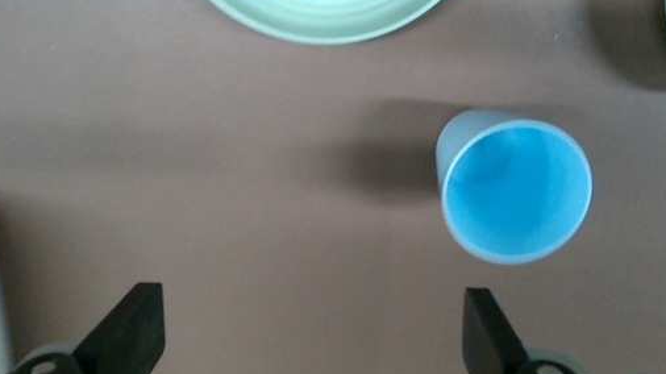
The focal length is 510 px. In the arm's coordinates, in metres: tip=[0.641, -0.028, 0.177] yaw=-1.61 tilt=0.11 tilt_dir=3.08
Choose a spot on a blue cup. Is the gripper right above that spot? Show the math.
Blue cup: pixel (513, 174)
Where the gripper would land: (331, 160)
Gap right in the image ≈ 0.118 m
Gap up in the image ≈ -0.006 m
Image right, in the arm's axes = (cos(yaw), sin(yaw)) = (cos(-1.61), sin(-1.61)) = (-0.039, -0.999)
Image up, in the arm's axes = (-sin(yaw), cos(yaw)) = (0.999, -0.039)
Move = gap right × image right + gap up × image up = 0.118 × (-0.039, -0.999) + (-0.006) × (0.999, -0.039) = (-0.011, -0.118) m
Goal = tip + move = (0.641, -0.028) + (-0.011, -0.118) = (0.630, -0.146) m
Length of the move = √((-0.011)² + (-0.118)²) = 0.119 m
Lined up (within 0.02 m)? 0.119 ≥ 0.02, so no
